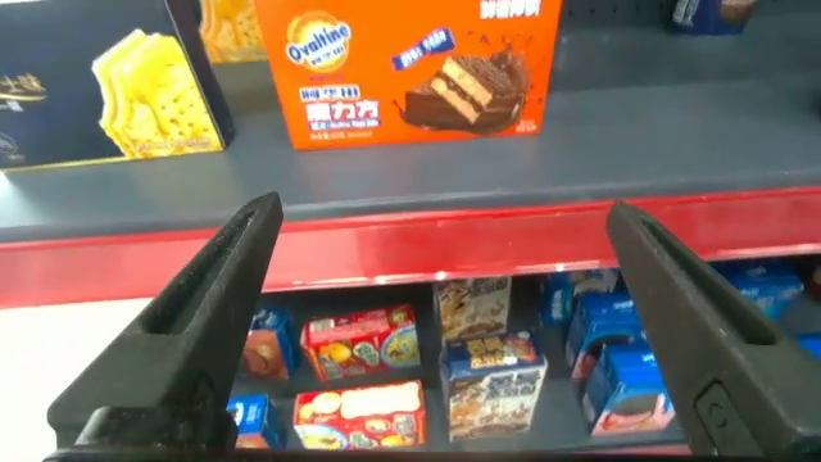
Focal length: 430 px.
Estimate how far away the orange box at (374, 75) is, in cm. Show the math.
Actual size ~ 17.1 cm
Edge pixels: (273, 75), (549, 75)
Apparent size = 549 - 273 = 276 px
Depth = focal length * actual size / apparent size = 430 * 17.1 / 276 = 26.6 cm
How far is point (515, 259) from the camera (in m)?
0.251
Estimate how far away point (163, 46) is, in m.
0.252
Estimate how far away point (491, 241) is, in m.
0.246
